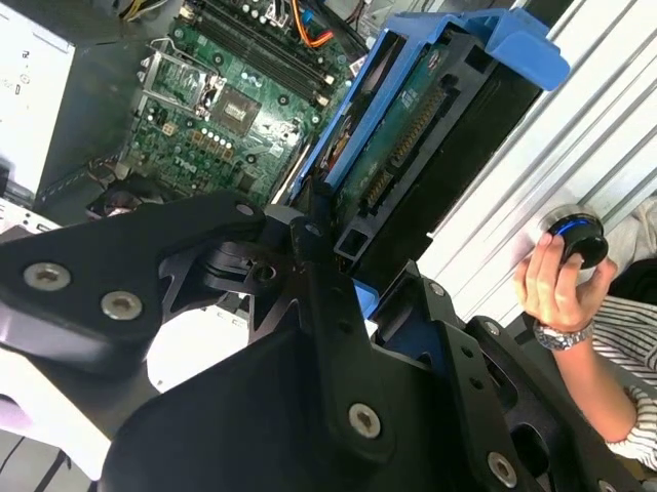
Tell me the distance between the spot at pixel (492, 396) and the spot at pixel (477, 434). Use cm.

1.3 cm

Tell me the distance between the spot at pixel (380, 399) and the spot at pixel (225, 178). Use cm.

43.1 cm

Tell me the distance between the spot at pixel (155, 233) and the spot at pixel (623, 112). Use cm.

50.8 cm

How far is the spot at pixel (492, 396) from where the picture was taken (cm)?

8.3 cm

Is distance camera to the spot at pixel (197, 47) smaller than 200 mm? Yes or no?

No

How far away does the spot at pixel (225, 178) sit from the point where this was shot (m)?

0.468 m

